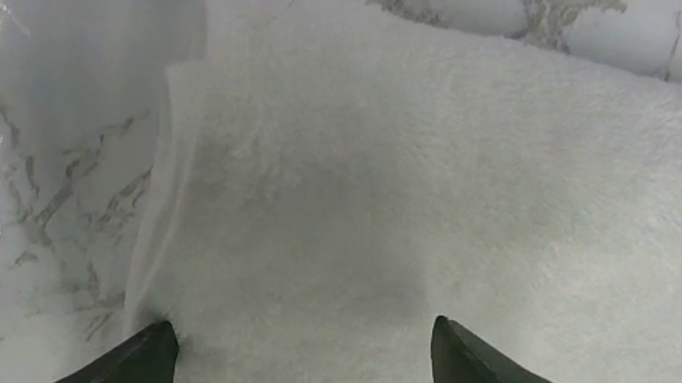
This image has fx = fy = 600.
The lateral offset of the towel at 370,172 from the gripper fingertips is 1.7 centimeters to the right.
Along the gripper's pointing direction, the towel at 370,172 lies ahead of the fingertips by 2.9 centimeters.
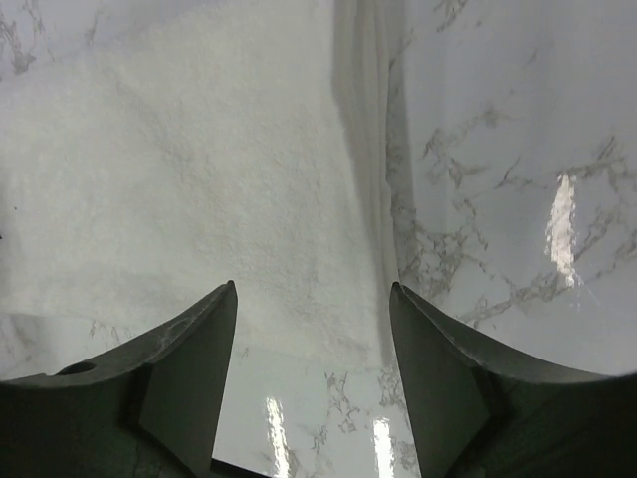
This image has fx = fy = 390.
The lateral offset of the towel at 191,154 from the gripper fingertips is 7.2 centimeters to the left.
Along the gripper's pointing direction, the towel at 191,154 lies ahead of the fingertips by 10.8 centimeters.
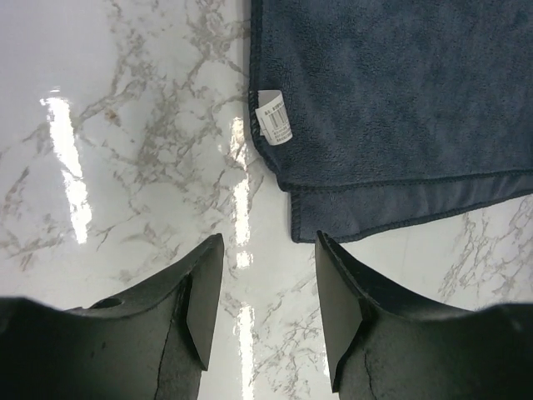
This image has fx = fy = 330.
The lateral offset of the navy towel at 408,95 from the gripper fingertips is 9.0 centimeters to the right.
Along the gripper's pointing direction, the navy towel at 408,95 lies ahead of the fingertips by 10.3 centimeters.
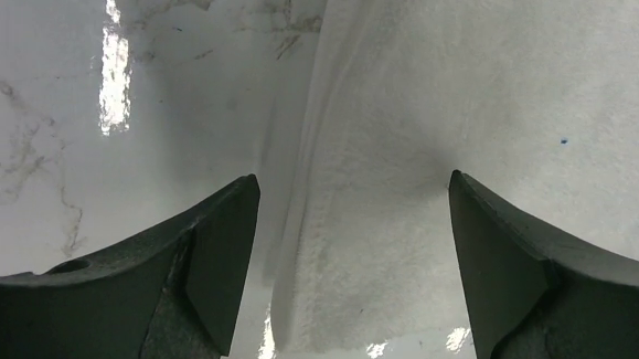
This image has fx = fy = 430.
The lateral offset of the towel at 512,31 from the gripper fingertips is 5.4 centimeters to the right.
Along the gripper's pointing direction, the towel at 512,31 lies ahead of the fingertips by 3.7 centimeters.
